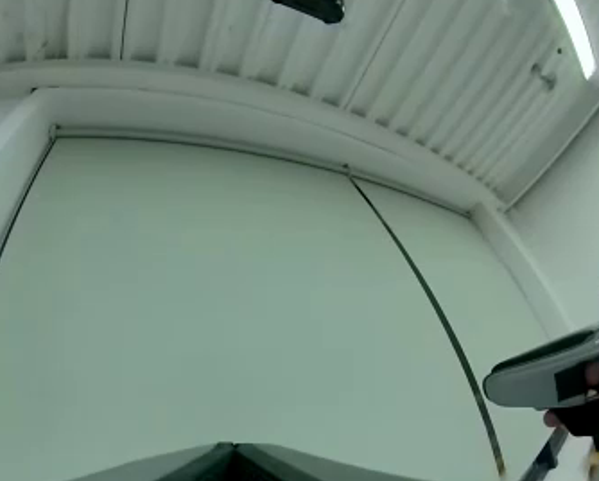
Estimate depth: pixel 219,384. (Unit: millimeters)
555 mm

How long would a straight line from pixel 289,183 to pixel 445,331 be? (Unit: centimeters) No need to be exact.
100 cm

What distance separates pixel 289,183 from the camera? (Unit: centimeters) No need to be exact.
141 cm

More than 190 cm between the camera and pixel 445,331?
no

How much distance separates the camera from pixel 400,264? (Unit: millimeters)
1340 mm

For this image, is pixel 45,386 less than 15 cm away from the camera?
no

